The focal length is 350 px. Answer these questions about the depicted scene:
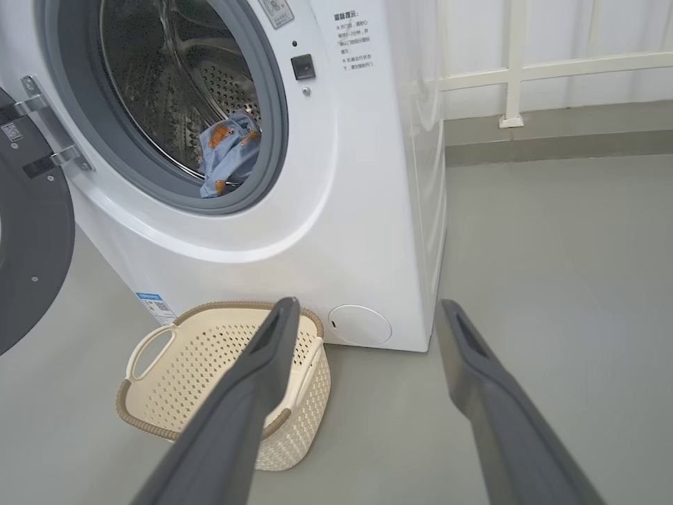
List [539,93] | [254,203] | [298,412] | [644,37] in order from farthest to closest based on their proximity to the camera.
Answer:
[539,93] → [644,37] → [254,203] → [298,412]

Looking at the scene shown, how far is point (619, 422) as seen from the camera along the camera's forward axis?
379 millimetres

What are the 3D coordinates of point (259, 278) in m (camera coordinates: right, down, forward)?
(-0.115, 0.039, 0.523)

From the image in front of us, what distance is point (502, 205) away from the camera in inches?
31.45

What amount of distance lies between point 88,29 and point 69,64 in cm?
5.0

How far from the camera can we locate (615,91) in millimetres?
911

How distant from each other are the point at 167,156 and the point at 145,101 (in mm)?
109

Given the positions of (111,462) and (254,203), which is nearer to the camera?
(254,203)

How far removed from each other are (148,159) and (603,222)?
84.9 centimetres

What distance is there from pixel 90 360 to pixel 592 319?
0.962m

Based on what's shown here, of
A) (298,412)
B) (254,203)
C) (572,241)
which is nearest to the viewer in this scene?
(298,412)

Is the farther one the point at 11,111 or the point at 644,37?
the point at 644,37

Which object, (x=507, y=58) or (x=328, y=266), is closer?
(x=328, y=266)

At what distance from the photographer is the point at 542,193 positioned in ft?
2.617

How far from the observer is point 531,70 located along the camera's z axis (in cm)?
87.6

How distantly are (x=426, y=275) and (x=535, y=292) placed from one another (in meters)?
0.243

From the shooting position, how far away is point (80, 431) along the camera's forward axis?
23.67 inches

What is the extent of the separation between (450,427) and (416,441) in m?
0.047

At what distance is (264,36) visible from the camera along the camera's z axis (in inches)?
12.87

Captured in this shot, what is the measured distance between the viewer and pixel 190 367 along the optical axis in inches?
22.85

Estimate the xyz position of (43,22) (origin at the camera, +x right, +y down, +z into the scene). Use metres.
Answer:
(-0.330, -0.260, 0.382)

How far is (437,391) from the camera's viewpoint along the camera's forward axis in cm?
47.7

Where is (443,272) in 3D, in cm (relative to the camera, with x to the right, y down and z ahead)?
(21.6, 4.1, 67.2)
